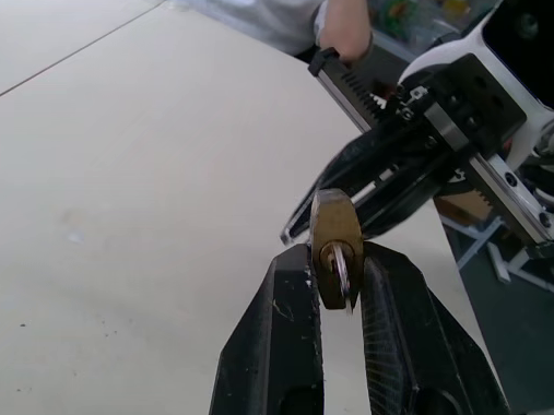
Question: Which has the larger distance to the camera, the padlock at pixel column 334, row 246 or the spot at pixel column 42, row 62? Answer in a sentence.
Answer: Out of the padlock at pixel column 334, row 246 and the spot at pixel column 42, row 62, the one further from the camera is the spot at pixel column 42, row 62.

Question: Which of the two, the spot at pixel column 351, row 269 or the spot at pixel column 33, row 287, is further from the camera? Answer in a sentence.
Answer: Of the two, the spot at pixel column 351, row 269 and the spot at pixel column 33, row 287, the farther is the spot at pixel column 33, row 287.

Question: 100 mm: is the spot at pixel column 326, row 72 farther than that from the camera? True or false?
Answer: true

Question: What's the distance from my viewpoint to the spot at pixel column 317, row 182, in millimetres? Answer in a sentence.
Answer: The photo places the spot at pixel column 317, row 182 at a depth of 152 mm.

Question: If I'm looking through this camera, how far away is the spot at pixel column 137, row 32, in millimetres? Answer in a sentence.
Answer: The camera depth at the spot at pixel column 137, row 32 is 477 mm.

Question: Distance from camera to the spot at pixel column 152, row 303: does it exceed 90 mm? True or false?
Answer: true

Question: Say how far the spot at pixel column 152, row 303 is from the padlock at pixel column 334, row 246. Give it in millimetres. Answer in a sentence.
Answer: Between the spot at pixel column 152, row 303 and the padlock at pixel column 334, row 246, the distance is 158 mm.

